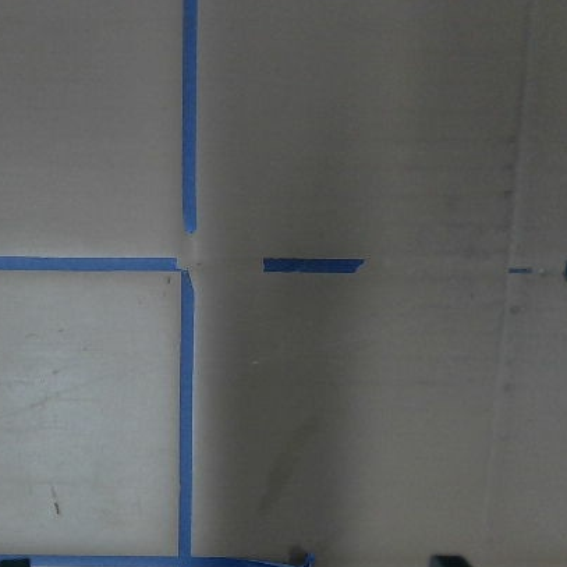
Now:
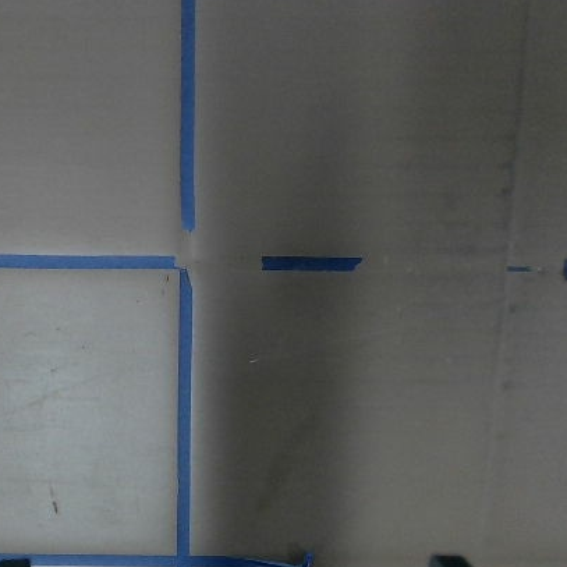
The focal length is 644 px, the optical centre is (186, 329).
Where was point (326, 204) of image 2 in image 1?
[328, 205]
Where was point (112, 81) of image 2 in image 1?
[114, 83]
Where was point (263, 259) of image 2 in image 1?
[265, 261]
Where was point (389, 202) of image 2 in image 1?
[390, 204]
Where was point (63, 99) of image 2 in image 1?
[65, 101]
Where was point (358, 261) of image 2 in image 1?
[360, 262]
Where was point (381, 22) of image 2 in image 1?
[382, 25]
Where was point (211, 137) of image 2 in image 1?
[212, 139]
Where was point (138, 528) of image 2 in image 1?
[140, 529]
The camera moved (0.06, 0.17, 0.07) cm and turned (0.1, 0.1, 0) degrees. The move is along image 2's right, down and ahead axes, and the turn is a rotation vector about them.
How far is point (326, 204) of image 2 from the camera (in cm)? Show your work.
Match in image 1: (328, 205)
Lens distortion: small
Corrected for the turn = (328, 205) rotated by (-0.1, -0.1, 0) degrees = (327, 206)
Disparity in y = 206 - 204 = 2 px, too small to triangulate
Estimated depth ≈ 47.2 cm
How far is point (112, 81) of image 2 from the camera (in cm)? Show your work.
Match in image 1: (114, 83)
Lens distortion: small
Corrected for the turn = (114, 83) rotated by (-0.1, -0.1, 0) degrees = (113, 84)
Disparity in y = 84 - 81 = 3 px, too small to triangulate
Estimated depth ≈ 46.0 cm
